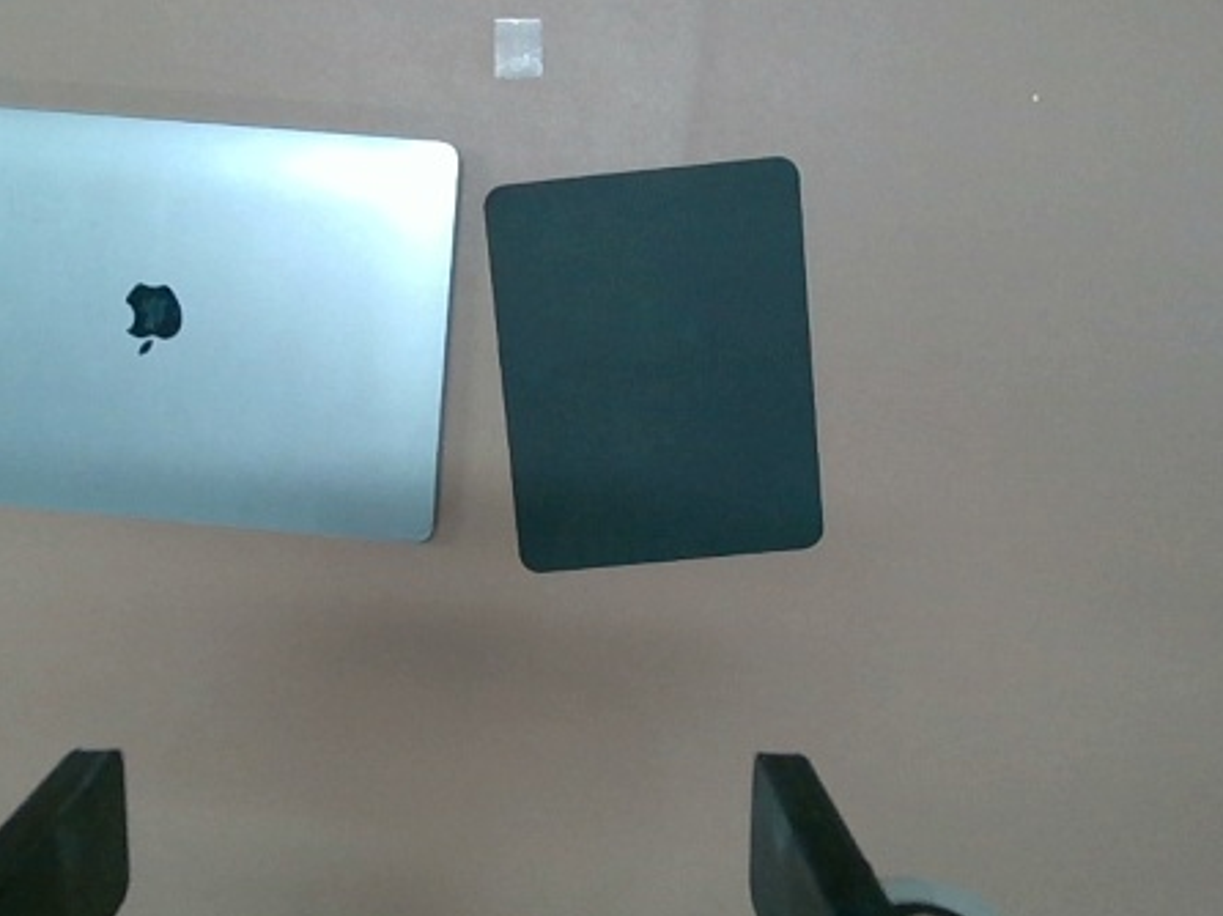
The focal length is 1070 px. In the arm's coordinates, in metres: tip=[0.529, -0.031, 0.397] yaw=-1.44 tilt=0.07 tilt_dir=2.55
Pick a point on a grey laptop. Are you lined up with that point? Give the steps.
Grey laptop: at (165, 322)
Spot straight below the gripper: (525, 386)
Gap right in the picture ≈ -0.188 m
Gap up in the picture ≈ 0.038 m
Picture right, in the arm's axes = (cos(yaw), sin(yaw)) = (cos(-1.44), sin(-1.44)) = (0.130, -0.991)
Picture up, in the arm's axes = (-sin(yaw), cos(yaw)) = (0.991, 0.130)
Move = gap right × picture right + gap up × picture up = -0.188 × (0.130, -0.991) + 0.038 × (0.991, 0.130) = (0.013, 0.191) m
Goal = tip + move = (0.529, -0.031) + (0.013, 0.191) = (0.542, 0.160) m
Length of the move = √(0.013² + 0.191²) = 0.191 m
Lined up (within 0.02 m)? 0.191 ≥ 0.02, so no
